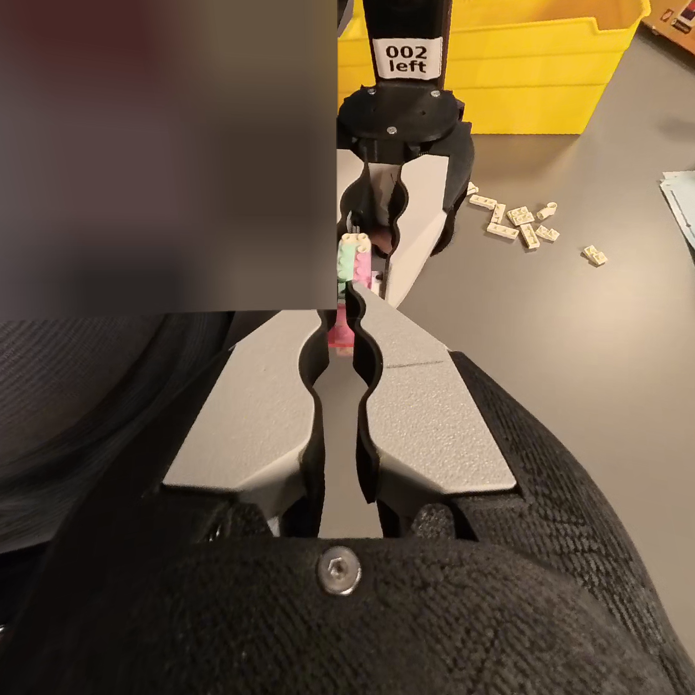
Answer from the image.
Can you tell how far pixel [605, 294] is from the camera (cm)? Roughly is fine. It's 27 centimeters away.
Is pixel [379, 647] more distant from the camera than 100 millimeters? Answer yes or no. no
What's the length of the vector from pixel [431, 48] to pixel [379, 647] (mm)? roughly 255 millimeters
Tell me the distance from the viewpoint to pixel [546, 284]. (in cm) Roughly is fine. Approximately 28 centimeters.
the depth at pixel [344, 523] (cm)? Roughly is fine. Pixel [344, 523] sits about 23 centimeters away.
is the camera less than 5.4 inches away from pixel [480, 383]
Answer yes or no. yes
